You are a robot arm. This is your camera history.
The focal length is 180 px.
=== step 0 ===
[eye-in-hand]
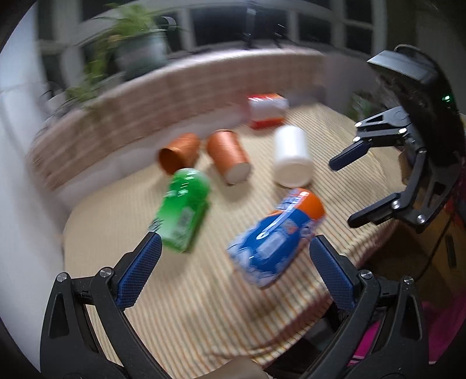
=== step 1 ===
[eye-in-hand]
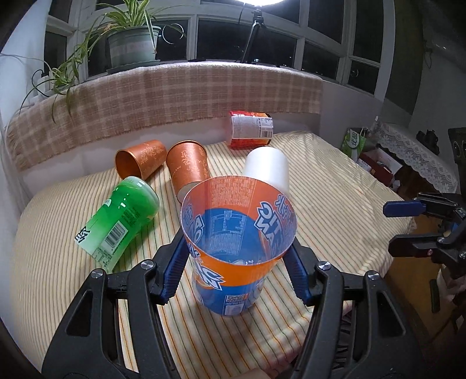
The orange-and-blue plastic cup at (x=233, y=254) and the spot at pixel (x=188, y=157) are 15.9 cm apart.
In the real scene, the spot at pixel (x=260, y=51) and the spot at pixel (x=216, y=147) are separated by 110.3 cm, point to point.
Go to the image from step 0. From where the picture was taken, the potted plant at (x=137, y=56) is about 30.6 cm away.
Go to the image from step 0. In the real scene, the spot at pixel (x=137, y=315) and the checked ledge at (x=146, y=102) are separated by 38.9 cm, point to point.
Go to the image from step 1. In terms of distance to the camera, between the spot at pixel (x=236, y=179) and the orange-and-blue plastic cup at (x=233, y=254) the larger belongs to the orange-and-blue plastic cup at (x=233, y=254).
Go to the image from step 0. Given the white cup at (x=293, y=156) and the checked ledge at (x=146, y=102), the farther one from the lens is the checked ledge.
